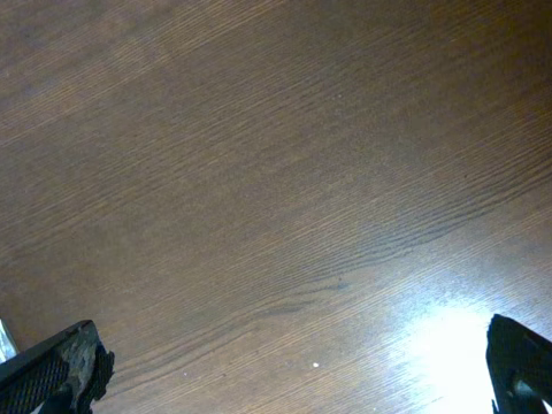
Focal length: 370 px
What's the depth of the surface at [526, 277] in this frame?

374 millimeters

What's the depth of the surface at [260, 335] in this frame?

375 millimeters

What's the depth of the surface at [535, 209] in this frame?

371 millimeters

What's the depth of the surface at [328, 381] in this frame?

378 millimeters

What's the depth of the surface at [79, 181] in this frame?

366 millimeters

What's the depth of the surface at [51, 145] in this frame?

364 millimeters

